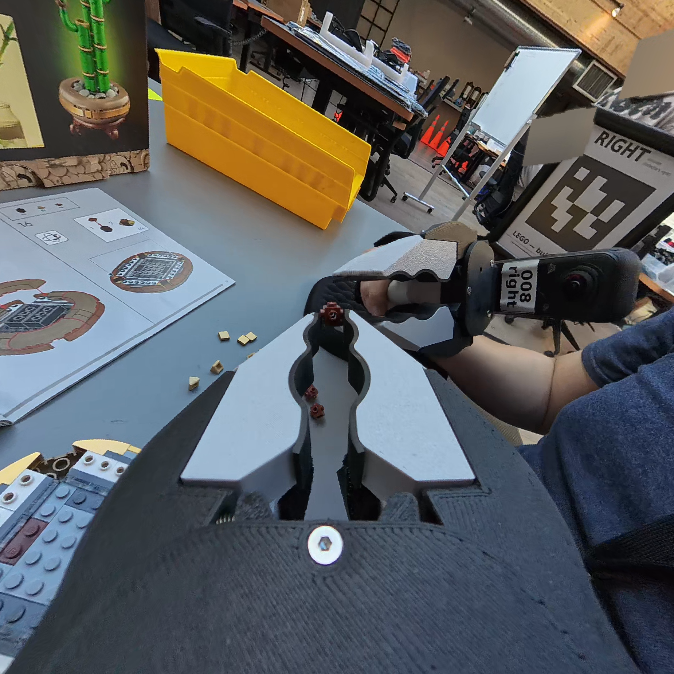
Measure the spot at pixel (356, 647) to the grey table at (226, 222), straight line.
40.7 centimeters
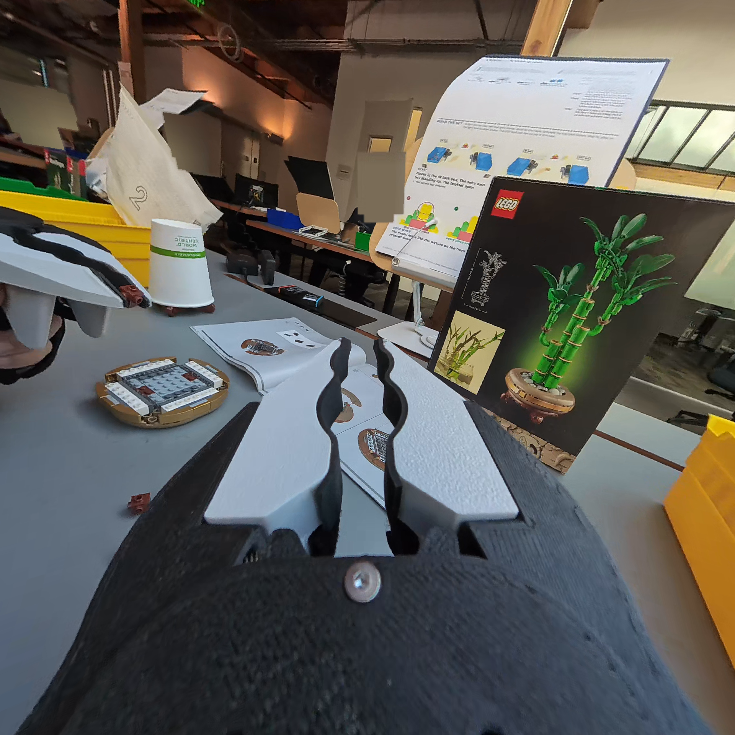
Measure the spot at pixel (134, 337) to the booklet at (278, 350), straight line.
17.2 centimeters
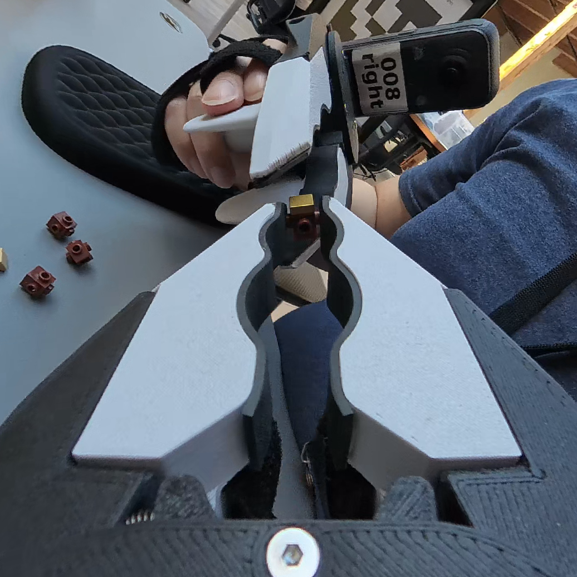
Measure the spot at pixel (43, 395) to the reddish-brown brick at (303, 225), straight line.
9.1 centimeters
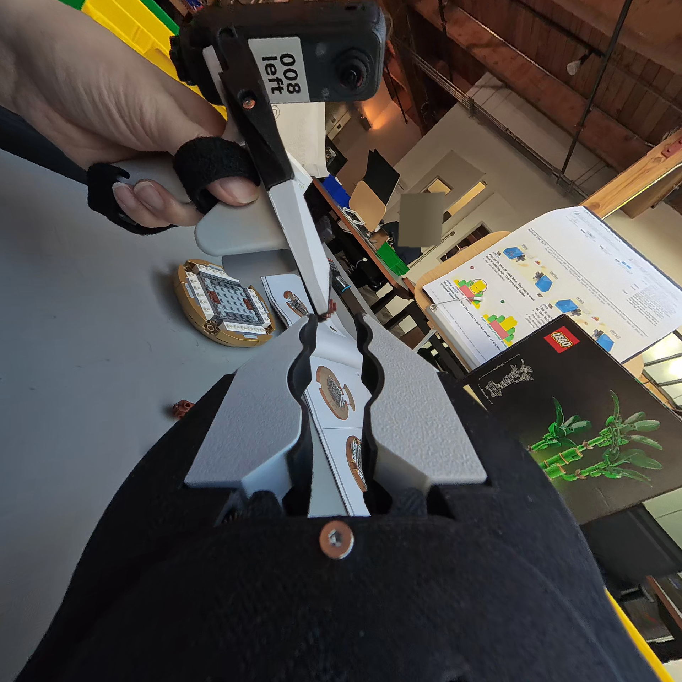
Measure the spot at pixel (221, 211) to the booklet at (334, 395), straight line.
24.5 centimeters
